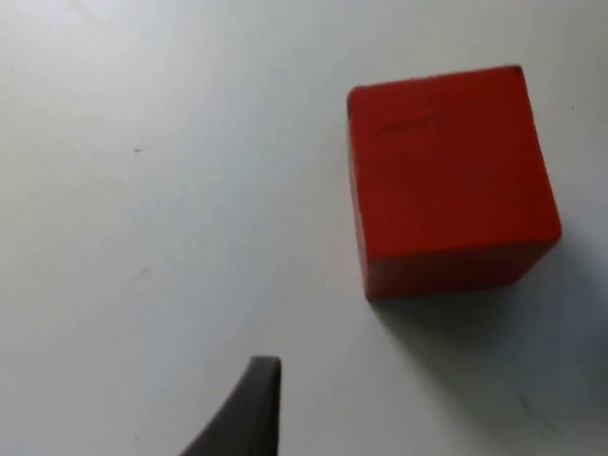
Q: Test: the cube width greater than 4 in?
A: No
Q: Report the depth value at the cube. [inches]
A: 5.9
